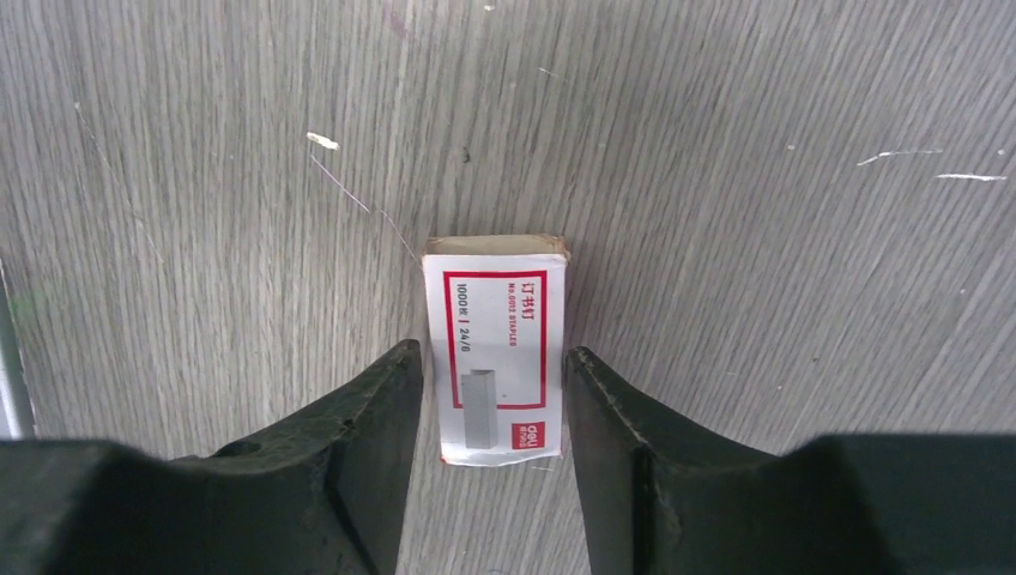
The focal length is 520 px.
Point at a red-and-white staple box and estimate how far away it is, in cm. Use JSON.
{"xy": [497, 312], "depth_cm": 13.1}
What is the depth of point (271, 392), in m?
0.171
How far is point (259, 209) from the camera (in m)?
0.145
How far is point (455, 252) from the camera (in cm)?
12.8
